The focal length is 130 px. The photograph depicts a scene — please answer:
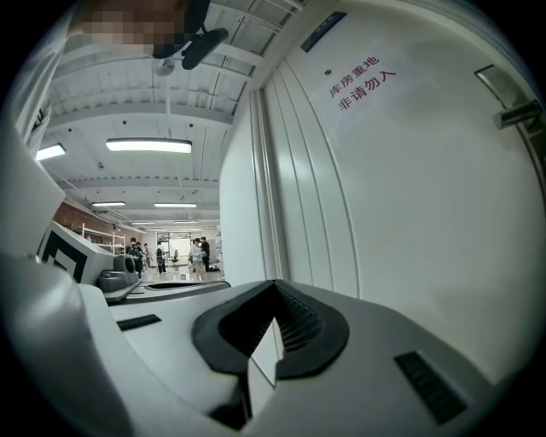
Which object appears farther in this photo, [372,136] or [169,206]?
[169,206]

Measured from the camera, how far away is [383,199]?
20.9 centimetres

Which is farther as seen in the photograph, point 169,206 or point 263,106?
point 169,206

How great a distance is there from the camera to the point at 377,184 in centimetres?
21.7

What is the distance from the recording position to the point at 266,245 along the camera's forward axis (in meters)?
0.524

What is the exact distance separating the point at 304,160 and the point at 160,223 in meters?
4.831

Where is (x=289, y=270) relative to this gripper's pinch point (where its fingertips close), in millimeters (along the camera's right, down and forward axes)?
(65, 148, 356)

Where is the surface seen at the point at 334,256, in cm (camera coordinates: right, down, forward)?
(15.5, 10.0, 30.4)

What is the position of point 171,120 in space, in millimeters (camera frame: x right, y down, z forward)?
(-1183, -1120, 1039)

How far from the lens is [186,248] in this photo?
3705 millimetres

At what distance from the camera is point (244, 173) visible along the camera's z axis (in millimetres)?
798

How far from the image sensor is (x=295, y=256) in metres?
0.435

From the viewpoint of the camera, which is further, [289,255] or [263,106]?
[263,106]

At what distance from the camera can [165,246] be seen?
3412 millimetres

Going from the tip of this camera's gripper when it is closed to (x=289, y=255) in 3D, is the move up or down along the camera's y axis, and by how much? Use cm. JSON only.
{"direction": "down", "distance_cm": 8.9}

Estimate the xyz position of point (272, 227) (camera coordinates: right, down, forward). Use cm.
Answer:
(-0.7, 4.0, 51.7)

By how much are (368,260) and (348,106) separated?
1.256ft

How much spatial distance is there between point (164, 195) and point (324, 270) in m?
4.092

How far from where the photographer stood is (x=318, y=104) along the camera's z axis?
1.072 ft

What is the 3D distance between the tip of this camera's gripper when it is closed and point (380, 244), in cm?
24.3

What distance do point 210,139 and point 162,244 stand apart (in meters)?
3.770

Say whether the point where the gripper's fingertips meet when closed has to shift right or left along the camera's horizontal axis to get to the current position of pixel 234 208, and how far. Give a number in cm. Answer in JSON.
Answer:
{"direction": "left", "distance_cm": 31.1}

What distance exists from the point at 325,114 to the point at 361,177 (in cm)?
23.4

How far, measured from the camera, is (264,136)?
0.593 m

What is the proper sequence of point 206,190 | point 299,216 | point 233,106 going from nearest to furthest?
point 299,216 < point 233,106 < point 206,190

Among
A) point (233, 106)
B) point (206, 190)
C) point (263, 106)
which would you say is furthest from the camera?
point (206, 190)

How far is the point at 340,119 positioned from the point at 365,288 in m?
0.420
